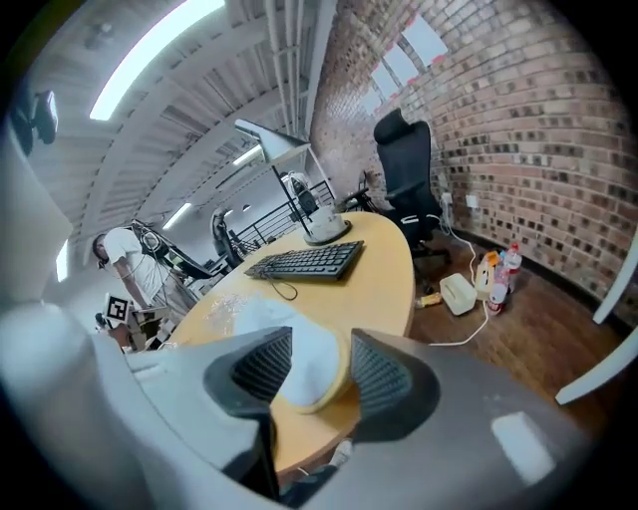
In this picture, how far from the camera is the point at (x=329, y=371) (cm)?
About 13.8 centimeters

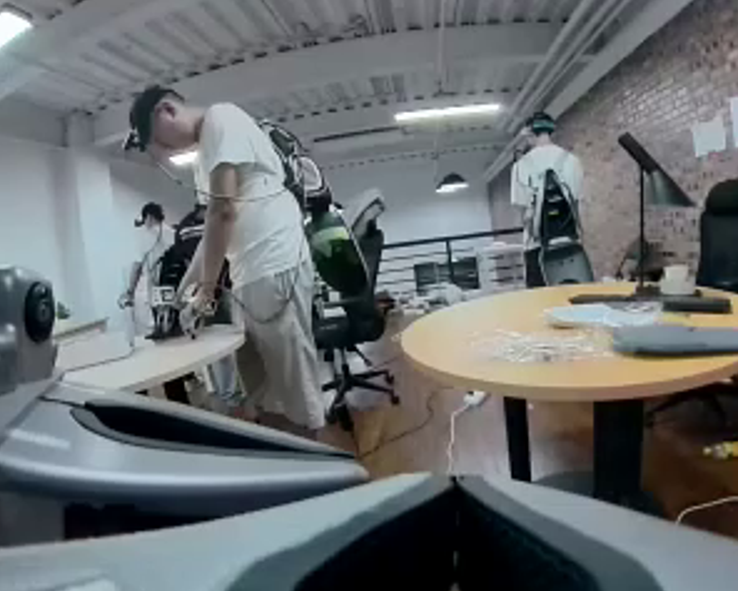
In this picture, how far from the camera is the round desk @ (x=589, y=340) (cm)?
About 68.7 centimeters

